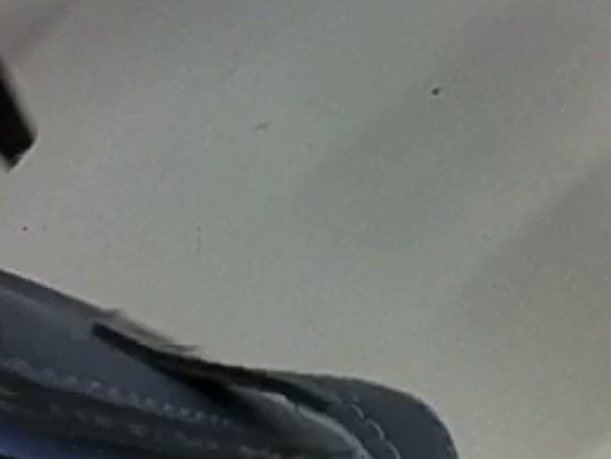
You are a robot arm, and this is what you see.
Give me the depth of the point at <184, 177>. Close to 40.1 cm.
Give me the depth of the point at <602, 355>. Close to 27.5 cm.
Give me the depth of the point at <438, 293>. Close to 31.5 cm.
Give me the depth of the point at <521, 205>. Close to 31.1 cm.
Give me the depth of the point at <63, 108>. Close to 46.9 cm.
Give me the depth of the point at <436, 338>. Close to 30.8 cm.
